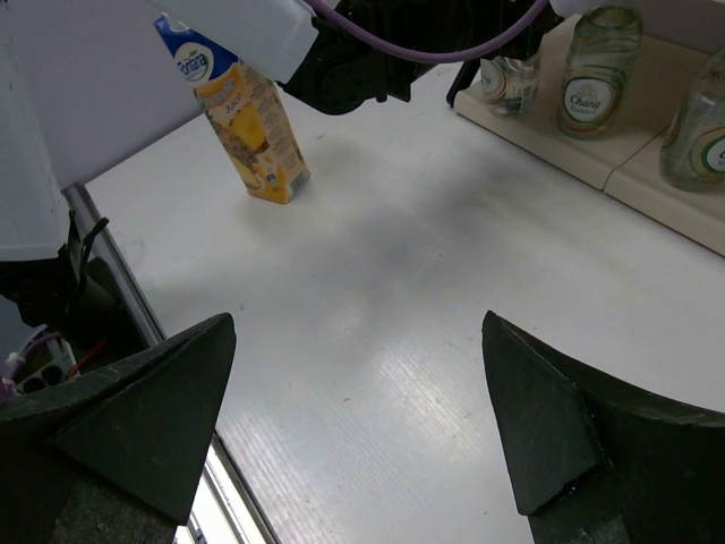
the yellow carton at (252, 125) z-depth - 0.480 metres
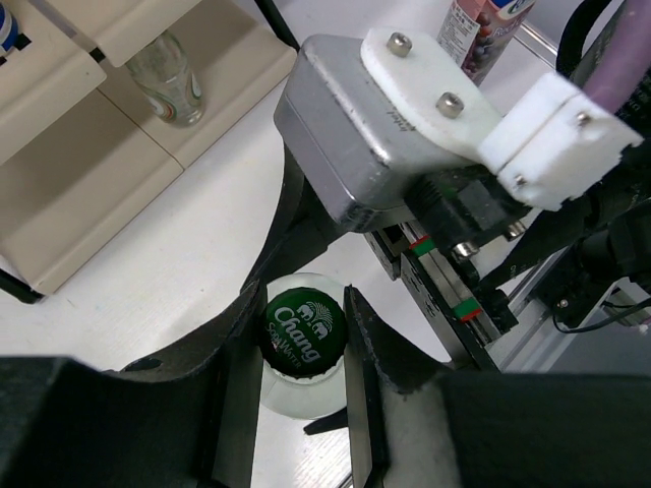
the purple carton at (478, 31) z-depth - 0.442 metres
